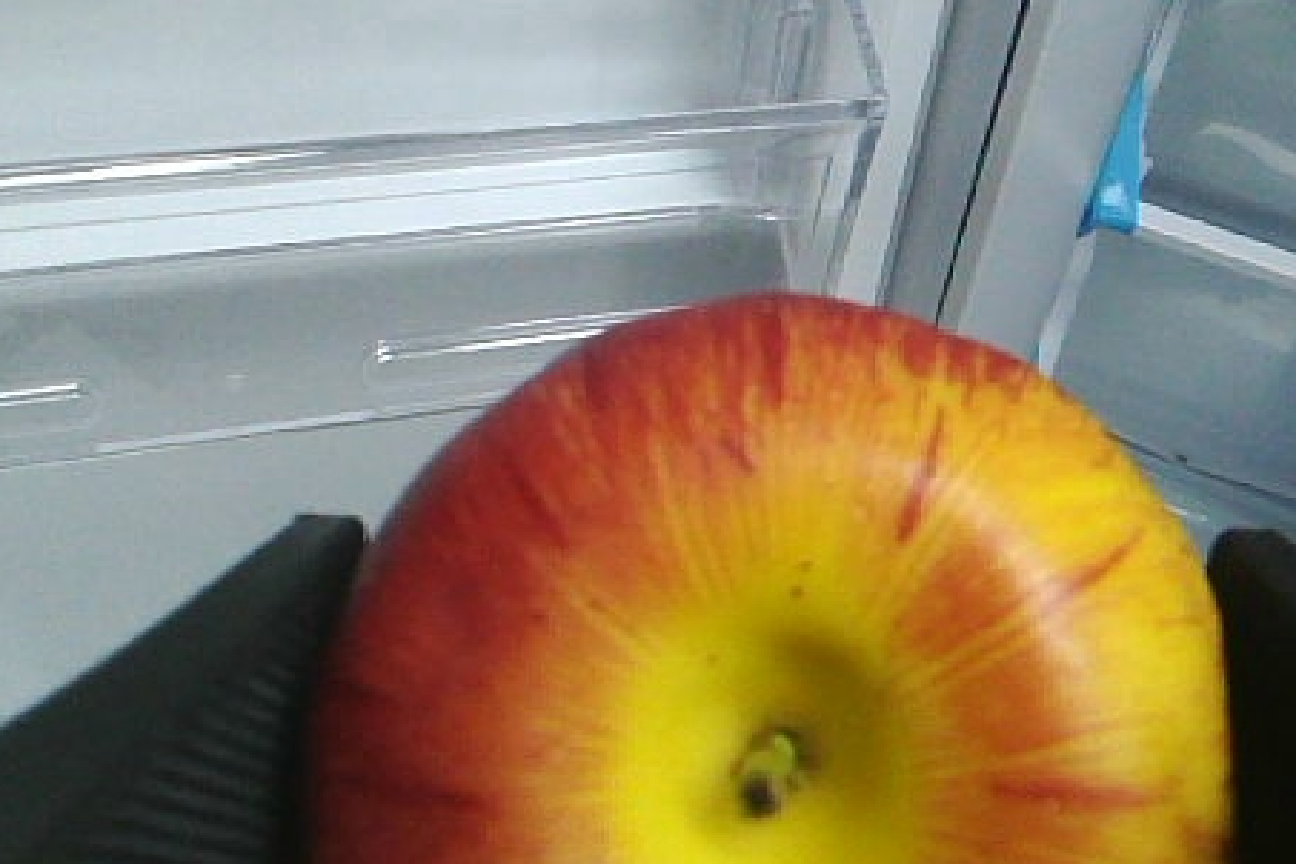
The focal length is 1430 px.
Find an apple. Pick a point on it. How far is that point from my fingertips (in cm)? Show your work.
Where the fingertips would meet: pixel (801, 626), depth ≈ 12.0 cm
Apple: pixel (776, 668), depth ≈ 9.8 cm
Ahead = object depth - fingertip depth = 9.8 - 12.0 = -2.2 cm
Right of the fingertips ≈ -0.2 cm
Down from the fingertips ≈ -0.3 cm
Total distance = √(ahead² + right² + down²) = √((-2.2)² + (-0.2)² + (-0.3)²) = 2.2 cm
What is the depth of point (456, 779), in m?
0.09
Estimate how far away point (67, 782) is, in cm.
7.8
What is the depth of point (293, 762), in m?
0.10
